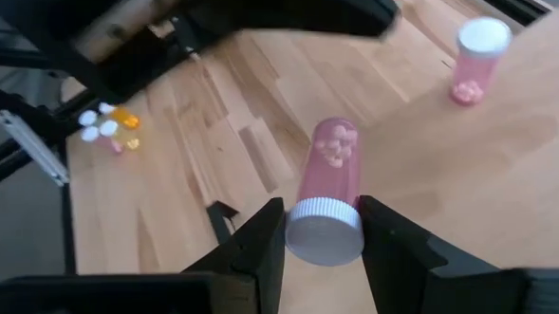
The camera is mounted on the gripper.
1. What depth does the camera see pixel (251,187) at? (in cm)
Pixel (251,187) has a depth from the camera of 43.1 cm.
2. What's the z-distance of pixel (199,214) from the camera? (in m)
Along the camera's viewing axis, pixel (199,214) is 0.442 m out.
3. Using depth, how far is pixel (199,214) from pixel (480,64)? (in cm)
Between pixel (199,214) and pixel (480,64), the distance is 37.8 cm.
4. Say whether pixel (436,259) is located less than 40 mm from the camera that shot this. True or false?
false
